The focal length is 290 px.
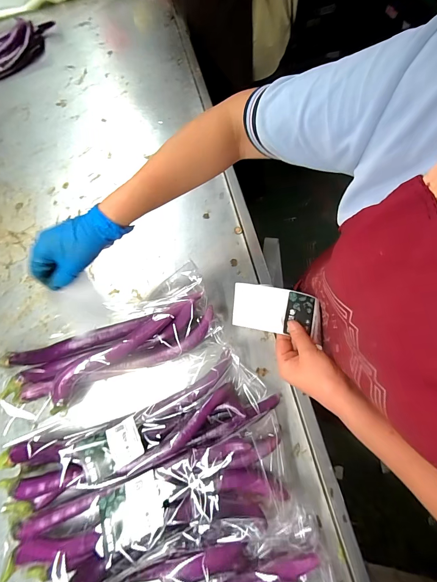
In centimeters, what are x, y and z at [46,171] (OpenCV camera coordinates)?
(-39.5, -28.6, 64.5)

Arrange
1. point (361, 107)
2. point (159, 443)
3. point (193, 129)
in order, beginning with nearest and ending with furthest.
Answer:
1. point (361, 107)
2. point (193, 129)
3. point (159, 443)

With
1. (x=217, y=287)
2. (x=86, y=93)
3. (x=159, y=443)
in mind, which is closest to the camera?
(x=159, y=443)

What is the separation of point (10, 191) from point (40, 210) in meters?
0.099

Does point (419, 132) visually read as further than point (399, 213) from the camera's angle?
No

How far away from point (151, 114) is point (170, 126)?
2.08 inches

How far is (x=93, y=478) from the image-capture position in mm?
461

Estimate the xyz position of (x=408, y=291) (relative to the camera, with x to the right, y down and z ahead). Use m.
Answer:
(0.147, -0.004, 0.222)

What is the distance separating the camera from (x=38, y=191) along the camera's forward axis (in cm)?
63.4

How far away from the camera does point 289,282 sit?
1386 millimetres

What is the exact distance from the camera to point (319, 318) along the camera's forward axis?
0.420 metres

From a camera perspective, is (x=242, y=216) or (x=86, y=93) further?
(x=86, y=93)

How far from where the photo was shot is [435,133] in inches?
7.20

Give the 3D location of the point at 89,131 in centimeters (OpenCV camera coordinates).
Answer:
(-30.9, -39.4, 65.4)

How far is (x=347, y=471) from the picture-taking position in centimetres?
124.8

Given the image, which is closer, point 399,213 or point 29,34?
point 399,213

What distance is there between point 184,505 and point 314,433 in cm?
20.6

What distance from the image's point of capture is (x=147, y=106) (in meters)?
0.646

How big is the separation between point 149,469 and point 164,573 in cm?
10.8

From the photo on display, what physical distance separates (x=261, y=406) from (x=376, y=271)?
319 millimetres

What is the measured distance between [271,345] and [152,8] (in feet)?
3.559

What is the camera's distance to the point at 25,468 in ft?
1.652

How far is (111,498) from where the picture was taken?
1.513ft
